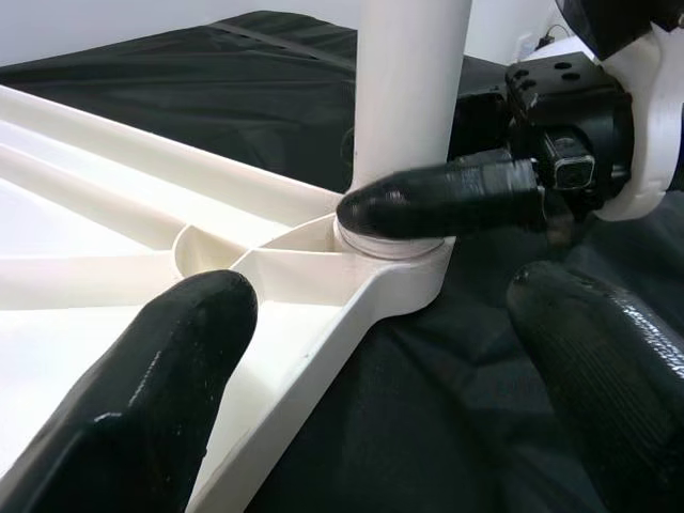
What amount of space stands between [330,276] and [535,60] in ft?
0.352

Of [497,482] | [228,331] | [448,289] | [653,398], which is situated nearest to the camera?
[653,398]

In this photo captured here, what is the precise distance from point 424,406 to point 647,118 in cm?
11.2

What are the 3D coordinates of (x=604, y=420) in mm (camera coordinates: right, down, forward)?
(39, 24, 65)

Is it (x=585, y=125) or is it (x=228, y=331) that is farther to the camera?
(x=585, y=125)

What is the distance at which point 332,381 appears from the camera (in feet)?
0.500

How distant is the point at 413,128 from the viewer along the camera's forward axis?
0.140m

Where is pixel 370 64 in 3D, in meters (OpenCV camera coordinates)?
(0.008, -0.061, 0.137)

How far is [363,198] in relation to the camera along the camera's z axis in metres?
0.143

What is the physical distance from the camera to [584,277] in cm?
8.1

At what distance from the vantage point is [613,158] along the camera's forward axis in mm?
136

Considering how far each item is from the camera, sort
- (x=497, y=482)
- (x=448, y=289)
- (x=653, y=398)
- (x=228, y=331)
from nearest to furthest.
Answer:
(x=653, y=398) → (x=228, y=331) → (x=497, y=482) → (x=448, y=289)

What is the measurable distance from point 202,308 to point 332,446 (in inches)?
3.24

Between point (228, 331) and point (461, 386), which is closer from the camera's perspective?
point (228, 331)

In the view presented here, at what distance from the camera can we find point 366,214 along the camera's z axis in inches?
5.62

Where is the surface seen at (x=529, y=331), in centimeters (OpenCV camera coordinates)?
(3.8, 1.5, 9.1)

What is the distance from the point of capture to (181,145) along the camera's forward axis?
0.675ft

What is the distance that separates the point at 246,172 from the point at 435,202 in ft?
0.308

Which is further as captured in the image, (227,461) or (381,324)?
(381,324)

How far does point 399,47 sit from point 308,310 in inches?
4.05

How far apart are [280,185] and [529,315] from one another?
0.408ft

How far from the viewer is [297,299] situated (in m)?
0.181

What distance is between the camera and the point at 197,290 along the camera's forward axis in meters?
0.083
